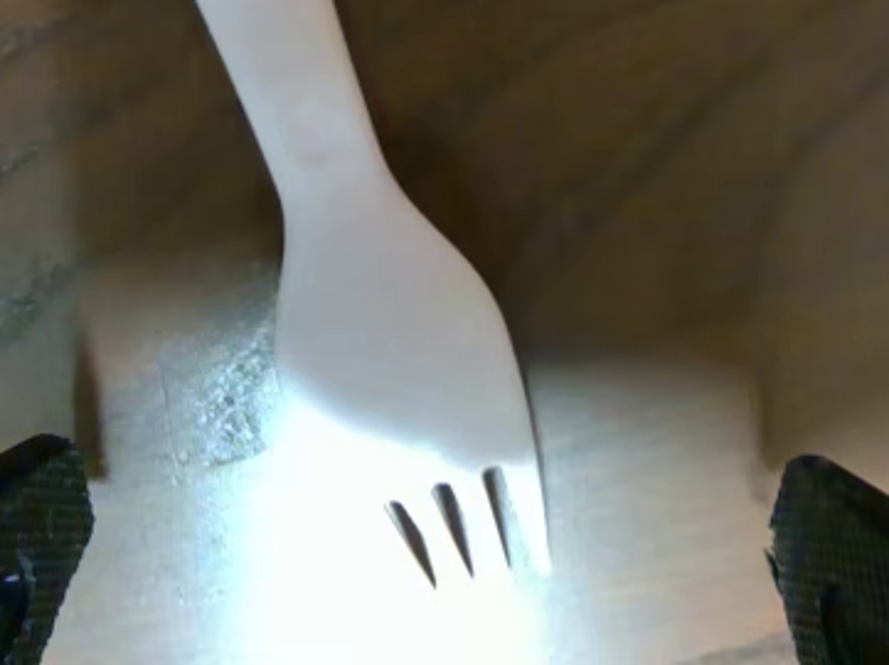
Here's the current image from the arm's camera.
How far are the gripper fingertips from the fork (cm)?
Answer: 2.1
